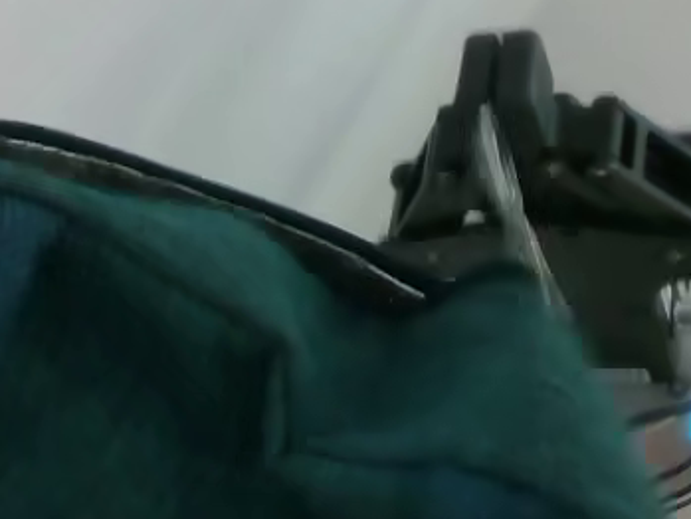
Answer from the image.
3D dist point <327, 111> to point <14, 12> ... 0.53 meters.
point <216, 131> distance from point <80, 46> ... 0.24 meters.
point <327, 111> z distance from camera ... 1.14 meters.
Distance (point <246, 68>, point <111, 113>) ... 0.16 meters.
